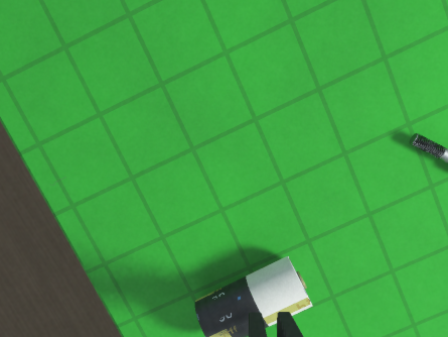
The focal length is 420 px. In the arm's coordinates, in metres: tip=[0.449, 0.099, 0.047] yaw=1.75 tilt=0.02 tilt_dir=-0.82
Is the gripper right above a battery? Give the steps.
Battery: pixel (251, 296)
Going straight down, the gripper lands at: (266, 318)
Error right in the picture ~ -0.007 m
Error up in the picture ~ 0.010 m
Picture right, in the arm's axes = (cos(yaw), sin(yaw)) = (cos(1.75), sin(1.75)) = (-0.178, 0.984)
Picture up, in the arm's axes = (-sin(yaw), cos(yaw)) = (-0.984, -0.178)
Move = error right * picture right + error up * picture up = -0.007 * (-0.178, 0.984) + 0.010 * (-0.984, -0.178) = (-0.009, -0.009) m
Target = tip + move = (0.449, 0.099) + (-0.009, -0.009) = (0.440, 0.090) m
Distance to move = sqrt((-0.009)**2 + (-0.009)**2) = 0.013 m
Lined up (within 0.02 m)? 0.013 < 0.02, so yes
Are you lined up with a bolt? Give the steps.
Bolt: pixel (445, 154)
Going straight down, the gripper lands at: (266, 318)
Error right in the picture ~ 0.083 m
Error up in the picture ~ 0.071 m
Picture right, in the arm's axes = (cos(yaw), sin(yaw)) = (cos(1.75), sin(1.75)) = (-0.178, 0.984)
Picture up, in the arm's axes = (-sin(yaw), cos(yaw)) = (-0.984, -0.178)
Move = error right * picture right + error up * picture up = 0.083 * (-0.178, 0.984) + 0.071 * (-0.984, -0.178) = (-0.085, 0.069) m
Target = tip + move = (0.449, 0.099) + (-0.085, 0.069) = (0.364, 0.168) m
Distance to move = sqrt((-0.085)**2 + 0.069**2) = 0.109 m
Lined up (within 0.02 m)? 0.109 >= 0.02, so no
